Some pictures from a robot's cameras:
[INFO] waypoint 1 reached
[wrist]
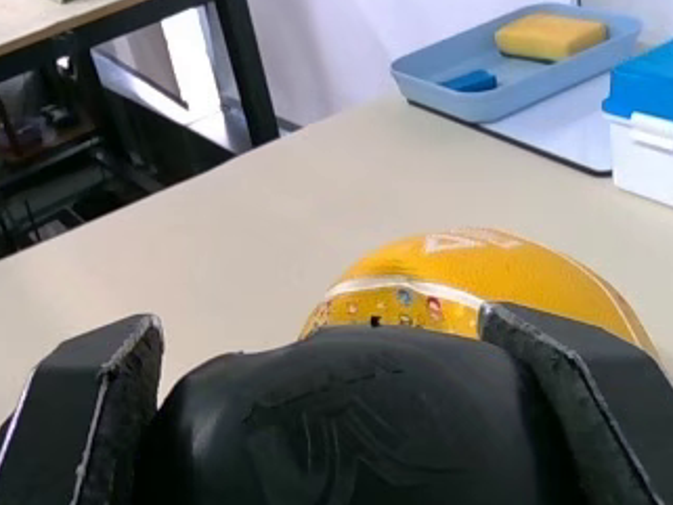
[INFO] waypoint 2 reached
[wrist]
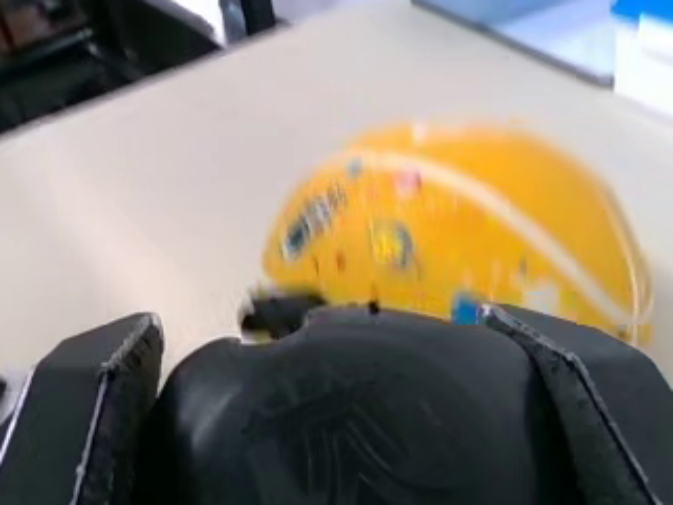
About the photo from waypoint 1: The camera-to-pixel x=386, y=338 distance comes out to 3.3 inches.
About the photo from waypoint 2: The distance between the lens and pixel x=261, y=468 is 2.8 inches.
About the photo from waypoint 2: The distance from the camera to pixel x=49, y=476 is 2.5 inches.
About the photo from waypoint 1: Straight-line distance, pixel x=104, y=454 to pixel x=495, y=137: 30.4 inches.
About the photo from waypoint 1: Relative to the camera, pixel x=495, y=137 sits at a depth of 31.9 inches.
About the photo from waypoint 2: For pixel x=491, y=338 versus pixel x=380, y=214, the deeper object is pixel x=380, y=214.
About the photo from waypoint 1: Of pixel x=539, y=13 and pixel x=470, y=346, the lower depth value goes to pixel x=470, y=346.
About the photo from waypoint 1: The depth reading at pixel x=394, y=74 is 35.3 inches.
